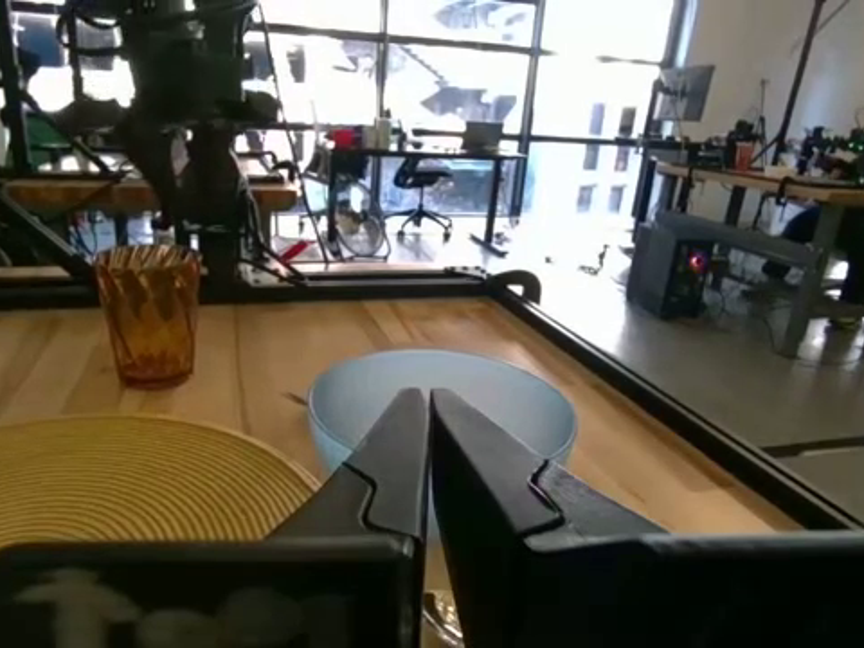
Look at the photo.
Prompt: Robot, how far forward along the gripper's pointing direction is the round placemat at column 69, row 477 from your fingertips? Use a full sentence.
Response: Projected onto the approach axis, the distance from the fingertips to the round placemat at column 69, row 477 comes to 9.0 inches.

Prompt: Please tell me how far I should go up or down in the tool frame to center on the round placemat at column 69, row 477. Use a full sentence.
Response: The gripper's vertical error to the round placemat at column 69, row 477, expressed in its own frame, is 7.0 inches down.

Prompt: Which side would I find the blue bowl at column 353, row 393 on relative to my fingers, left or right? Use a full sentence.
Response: Aligning the TCP with the blue bowl at column 353, row 393 requires a shift to the left.

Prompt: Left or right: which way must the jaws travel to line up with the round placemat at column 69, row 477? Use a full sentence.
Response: The round placemat at column 69, row 477 lies to the gripper's left.

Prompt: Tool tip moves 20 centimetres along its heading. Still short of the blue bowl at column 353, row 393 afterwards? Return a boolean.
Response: True

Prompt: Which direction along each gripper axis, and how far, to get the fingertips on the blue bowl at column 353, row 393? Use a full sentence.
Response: Measured from the fingertips in the gripper's own frame, the blue bowl at column 353, row 393 lies 1.2 inches left, 5.7 inches down and 11.3 inches forward.

